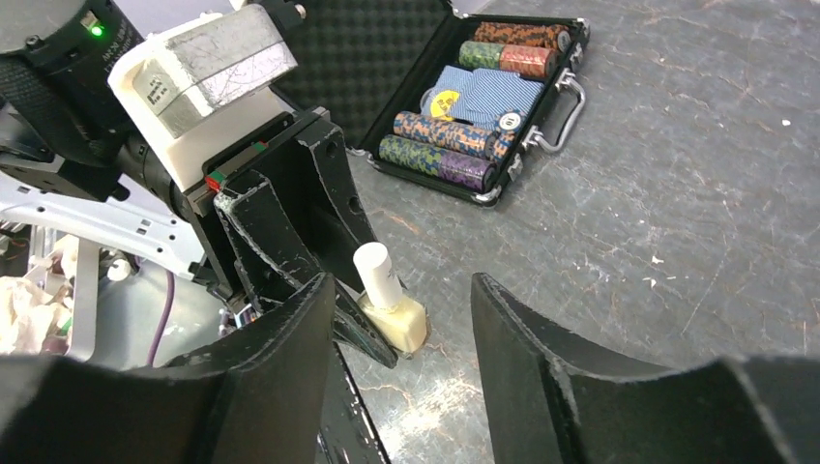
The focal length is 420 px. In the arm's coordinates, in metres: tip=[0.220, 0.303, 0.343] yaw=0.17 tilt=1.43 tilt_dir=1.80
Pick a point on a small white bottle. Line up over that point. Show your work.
Small white bottle: pixel (396, 313)
Going straight down, the gripper lands at: (531, 405)
Error right in the picture ~ -0.025 m
Error up in the picture ~ 0.008 m
Picture right, in the arm's axes = (cos(yaw), sin(yaw)) = (cos(0.17), sin(0.17)) = (0.986, 0.169)
Picture up, in the arm's axes = (-sin(yaw), cos(yaw)) = (-0.169, 0.986)
Move = error right * picture right + error up * picture up = -0.025 * (0.986, 0.169) + 0.008 * (-0.169, 0.986) = (-0.026, 0.004) m
Target = tip + move = (0.220, 0.303) + (-0.026, 0.004) = (0.194, 0.307) m
Distance to move = sqrt((-0.026)**2 + 0.004**2) = 0.026 m
Lined up to begin with (within 0.02 m)? 0.026 >= 0.02, so no
